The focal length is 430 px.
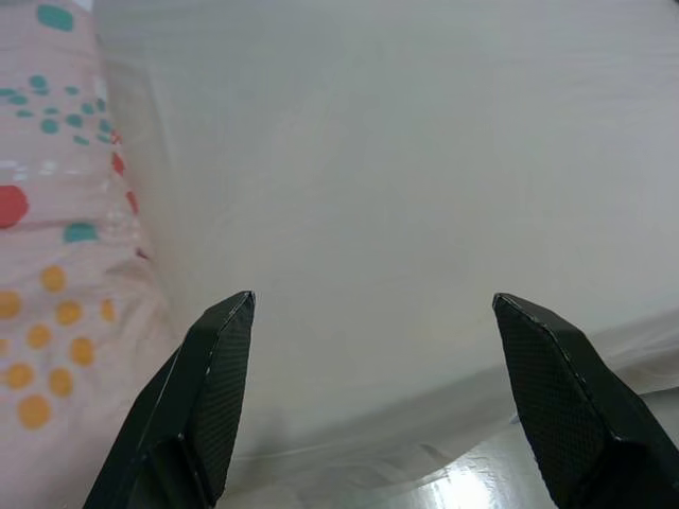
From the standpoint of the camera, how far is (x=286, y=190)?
1.393 ft

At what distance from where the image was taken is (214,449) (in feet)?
0.258

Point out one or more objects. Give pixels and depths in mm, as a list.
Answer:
- bare cream sheet (404, 170): 435 mm

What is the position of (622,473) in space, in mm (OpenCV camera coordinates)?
(44, 35, 67)

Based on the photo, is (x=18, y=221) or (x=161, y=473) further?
(x=18, y=221)

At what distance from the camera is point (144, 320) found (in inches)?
11.72

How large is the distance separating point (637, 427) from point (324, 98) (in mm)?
480

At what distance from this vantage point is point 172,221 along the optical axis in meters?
0.406

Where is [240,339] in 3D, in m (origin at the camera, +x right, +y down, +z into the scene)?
(-0.023, 0.021, 0.101)

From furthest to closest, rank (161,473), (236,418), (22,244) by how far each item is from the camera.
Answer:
(22,244) > (236,418) > (161,473)

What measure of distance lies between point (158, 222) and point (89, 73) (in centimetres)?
18.3

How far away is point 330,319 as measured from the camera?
354 mm

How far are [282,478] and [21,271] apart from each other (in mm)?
224

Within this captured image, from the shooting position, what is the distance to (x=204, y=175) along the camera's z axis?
17.27 inches

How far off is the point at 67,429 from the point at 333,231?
0.245 meters

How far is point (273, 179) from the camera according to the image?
43.3cm

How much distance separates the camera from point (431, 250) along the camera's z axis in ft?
1.256

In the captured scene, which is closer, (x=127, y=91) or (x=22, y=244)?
(x=22, y=244)
